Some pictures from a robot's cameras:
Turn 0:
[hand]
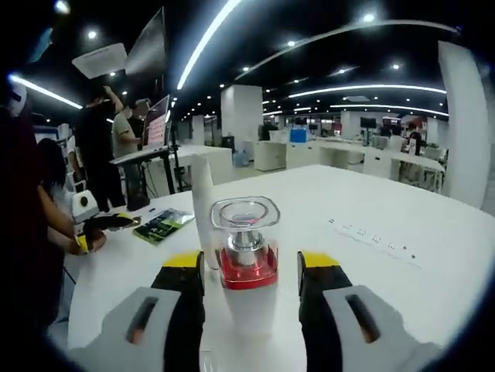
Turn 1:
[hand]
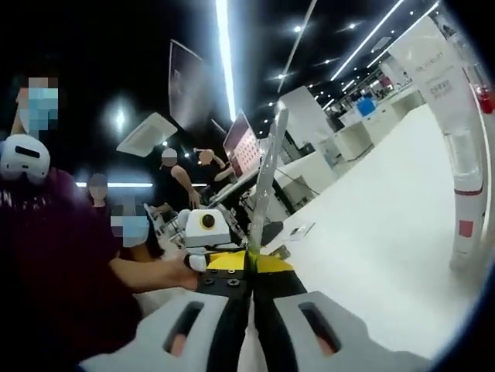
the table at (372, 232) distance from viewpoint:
0.18 m
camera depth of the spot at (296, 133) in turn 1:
4.53 m
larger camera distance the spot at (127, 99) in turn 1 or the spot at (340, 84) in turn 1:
The spot at (340, 84) in turn 1
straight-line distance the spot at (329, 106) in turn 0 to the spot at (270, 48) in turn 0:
3.17 m
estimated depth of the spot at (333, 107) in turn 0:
4.69 m
